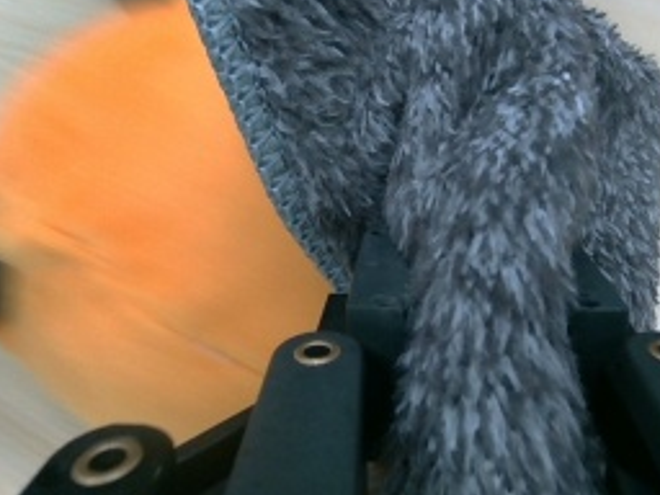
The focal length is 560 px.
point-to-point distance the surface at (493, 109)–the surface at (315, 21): 0.03 m
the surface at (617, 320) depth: 0.07 m
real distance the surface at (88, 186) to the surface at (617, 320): 0.13 m
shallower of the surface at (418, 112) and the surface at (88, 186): the surface at (418, 112)
